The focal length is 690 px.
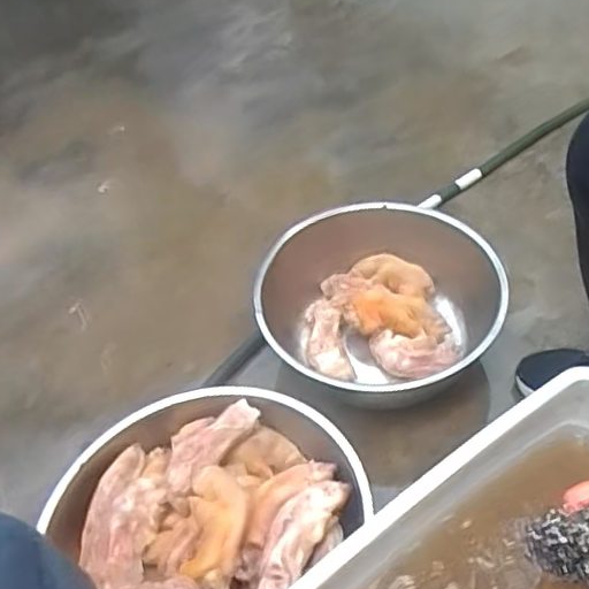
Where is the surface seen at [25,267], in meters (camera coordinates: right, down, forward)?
(-0.505, -0.052, 1.386)

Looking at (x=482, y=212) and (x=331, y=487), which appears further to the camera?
(x=482, y=212)

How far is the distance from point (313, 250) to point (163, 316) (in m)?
0.29

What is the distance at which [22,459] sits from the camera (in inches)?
42.90

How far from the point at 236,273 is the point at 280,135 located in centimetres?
44.4

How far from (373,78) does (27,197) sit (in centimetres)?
83.2

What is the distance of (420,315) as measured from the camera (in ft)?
3.67

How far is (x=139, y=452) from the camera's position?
92.7 centimetres

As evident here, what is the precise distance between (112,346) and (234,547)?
529mm

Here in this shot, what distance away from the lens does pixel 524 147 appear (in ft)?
4.72

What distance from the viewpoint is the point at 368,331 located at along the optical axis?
112.6 centimetres

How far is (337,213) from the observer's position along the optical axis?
1.17 metres

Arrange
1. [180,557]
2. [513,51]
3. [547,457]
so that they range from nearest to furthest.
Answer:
[547,457]
[180,557]
[513,51]

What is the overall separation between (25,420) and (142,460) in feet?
0.94

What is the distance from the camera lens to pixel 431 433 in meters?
1.02

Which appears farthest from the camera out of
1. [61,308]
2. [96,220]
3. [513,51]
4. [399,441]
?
[513,51]

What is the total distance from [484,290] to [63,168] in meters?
0.96

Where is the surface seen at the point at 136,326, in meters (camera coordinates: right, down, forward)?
(-0.270, 0.055, 1.243)

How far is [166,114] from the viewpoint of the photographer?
163.5 cm

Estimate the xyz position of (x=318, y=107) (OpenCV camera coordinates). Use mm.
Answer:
(62, -441, 1625)

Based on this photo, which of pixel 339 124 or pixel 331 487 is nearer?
pixel 331 487

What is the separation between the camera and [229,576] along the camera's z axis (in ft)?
2.51

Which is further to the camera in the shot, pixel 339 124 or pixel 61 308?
pixel 339 124
